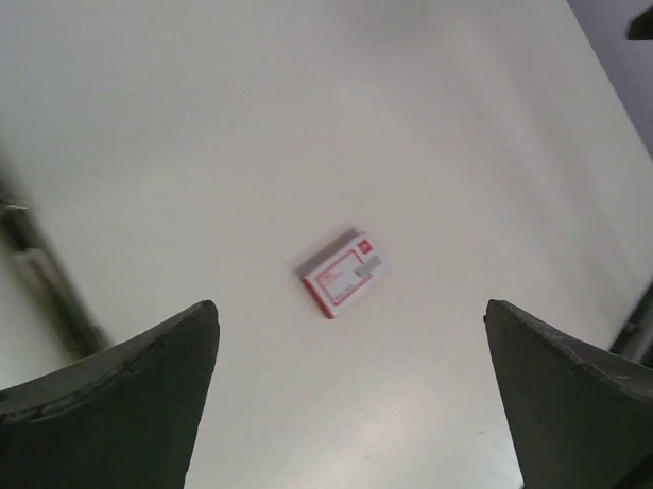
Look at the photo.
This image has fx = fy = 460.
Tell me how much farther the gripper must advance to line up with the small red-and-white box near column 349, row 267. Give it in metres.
0.145

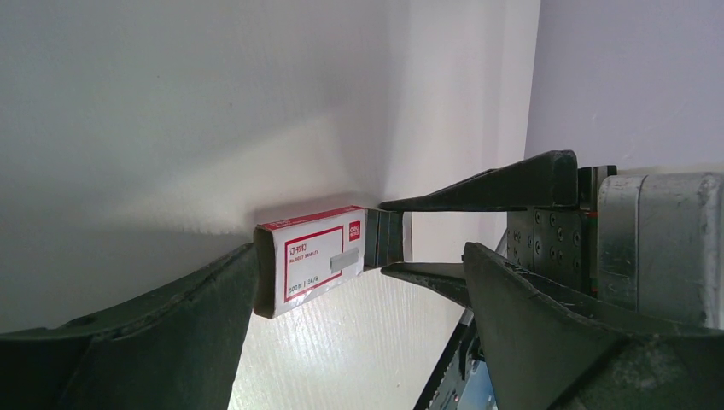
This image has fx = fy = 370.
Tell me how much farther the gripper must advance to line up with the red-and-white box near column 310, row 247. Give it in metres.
0.012

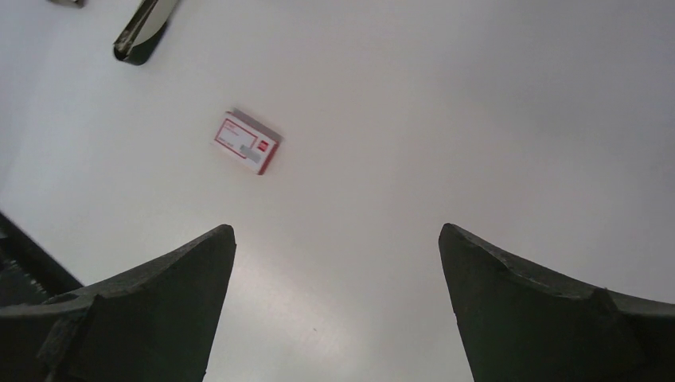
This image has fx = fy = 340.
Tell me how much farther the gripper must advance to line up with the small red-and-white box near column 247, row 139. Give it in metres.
0.186

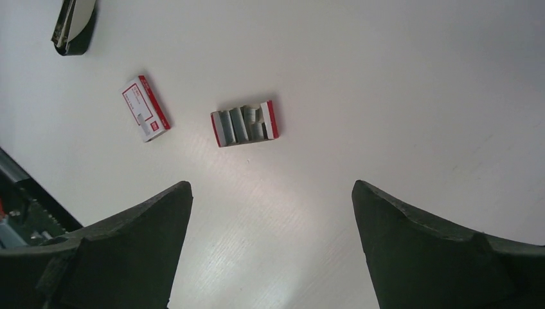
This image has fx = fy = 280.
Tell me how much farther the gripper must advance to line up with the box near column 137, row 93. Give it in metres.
0.176

